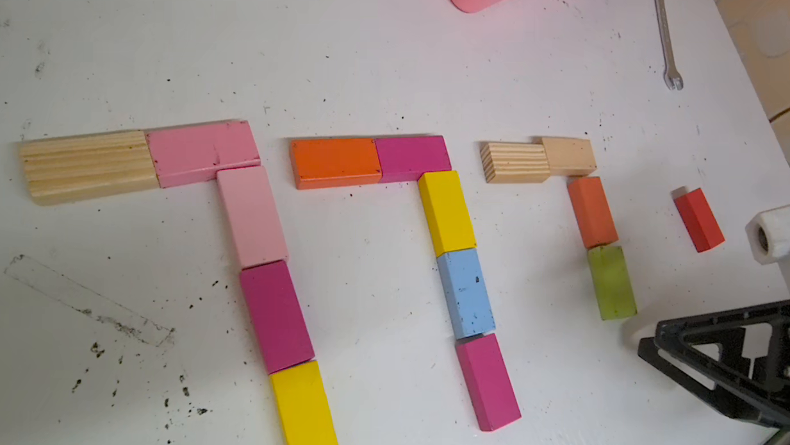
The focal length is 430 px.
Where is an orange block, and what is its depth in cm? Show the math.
Position in the image: (592, 211)
Edges: (581, 177), (602, 245)
Span in pixels = sqrt((602 - 581)**2 + (245 - 177)**2) = 71 px
Real span ~ 6.1 cm
Distance = focal length * real span / span in pixels = 430 * 6.1 / 71 = 36.9 cm
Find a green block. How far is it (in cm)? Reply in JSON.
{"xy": [611, 283], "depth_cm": 38.7}
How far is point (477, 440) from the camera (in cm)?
30.5
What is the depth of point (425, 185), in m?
0.328
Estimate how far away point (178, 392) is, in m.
0.243
